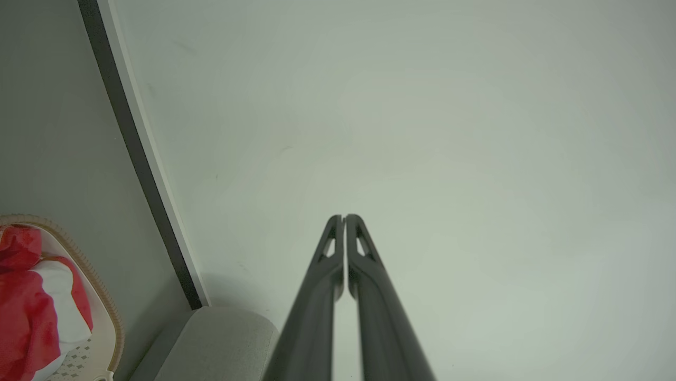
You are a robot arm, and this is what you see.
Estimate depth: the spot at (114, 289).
552 mm.
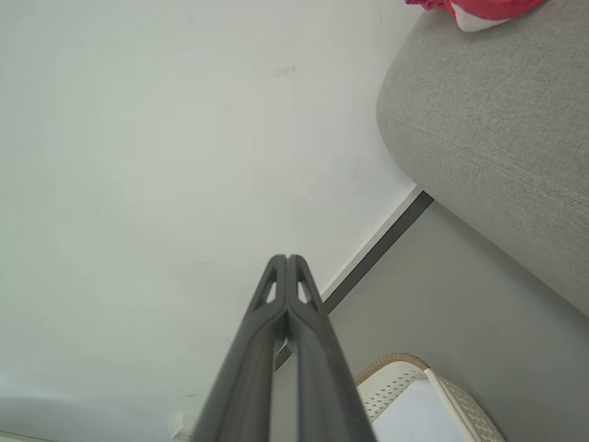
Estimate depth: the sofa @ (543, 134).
191 mm.
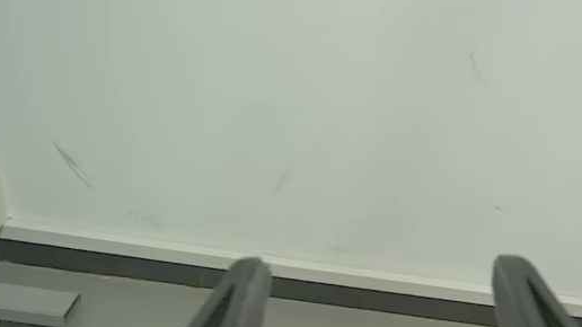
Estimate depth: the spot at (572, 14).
545 mm.
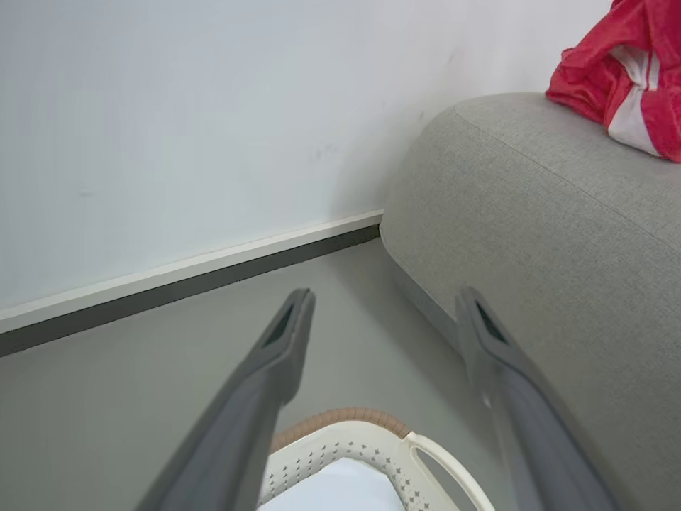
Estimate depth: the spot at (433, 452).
268 mm.
